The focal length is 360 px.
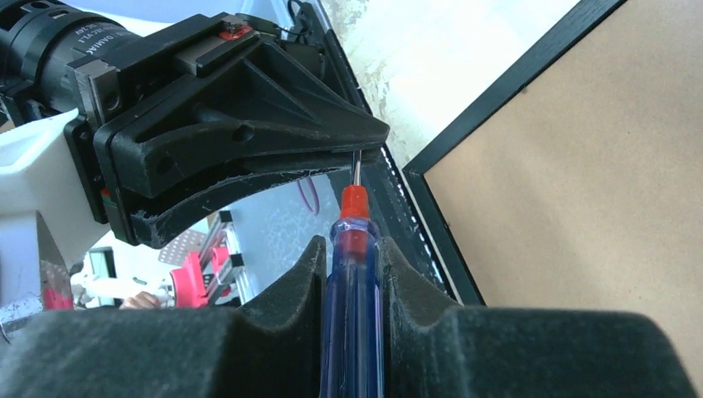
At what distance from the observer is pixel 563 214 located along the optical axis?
0.25 meters

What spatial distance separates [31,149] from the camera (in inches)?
4.33

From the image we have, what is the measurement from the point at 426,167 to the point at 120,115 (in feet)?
0.84

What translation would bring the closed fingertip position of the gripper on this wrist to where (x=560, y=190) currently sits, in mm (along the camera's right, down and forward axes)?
(141, -25, 96)

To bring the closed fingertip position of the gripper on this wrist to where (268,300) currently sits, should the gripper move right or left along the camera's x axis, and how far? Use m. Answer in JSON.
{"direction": "left", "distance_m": 0.019}

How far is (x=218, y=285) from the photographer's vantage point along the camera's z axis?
87.8 cm

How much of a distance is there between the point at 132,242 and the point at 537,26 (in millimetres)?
295

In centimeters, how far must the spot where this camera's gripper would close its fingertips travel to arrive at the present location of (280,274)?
52.6

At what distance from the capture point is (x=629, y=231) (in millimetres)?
216

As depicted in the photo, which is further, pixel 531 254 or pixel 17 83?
pixel 531 254

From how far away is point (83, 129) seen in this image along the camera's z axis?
11.8 centimetres

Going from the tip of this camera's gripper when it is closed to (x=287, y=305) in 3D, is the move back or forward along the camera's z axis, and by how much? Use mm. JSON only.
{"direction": "back", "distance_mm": 73}

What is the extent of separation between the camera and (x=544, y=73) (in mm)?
246

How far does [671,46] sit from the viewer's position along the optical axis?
0.19 m

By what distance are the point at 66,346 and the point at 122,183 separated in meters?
0.11

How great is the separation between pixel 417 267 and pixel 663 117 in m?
0.24

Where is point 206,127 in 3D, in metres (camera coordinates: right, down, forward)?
(-0.056, -0.029, 0.132)

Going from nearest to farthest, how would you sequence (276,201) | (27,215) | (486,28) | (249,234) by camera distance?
(27,215) < (486,28) < (276,201) < (249,234)

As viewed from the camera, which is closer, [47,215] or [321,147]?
[47,215]

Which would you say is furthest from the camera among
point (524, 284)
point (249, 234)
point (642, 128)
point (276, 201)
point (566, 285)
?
point (249, 234)

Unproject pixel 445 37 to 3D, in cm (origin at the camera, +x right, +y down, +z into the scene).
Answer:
(8.1, -15.5, 33.2)

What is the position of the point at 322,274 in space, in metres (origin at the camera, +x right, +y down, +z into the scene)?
(-0.010, 0.019, 0.099)

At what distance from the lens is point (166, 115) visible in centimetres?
12.7

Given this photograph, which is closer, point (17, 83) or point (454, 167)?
point (17, 83)

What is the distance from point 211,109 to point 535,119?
0.21 m

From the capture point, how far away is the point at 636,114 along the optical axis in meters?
0.21

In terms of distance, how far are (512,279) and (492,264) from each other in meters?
0.02
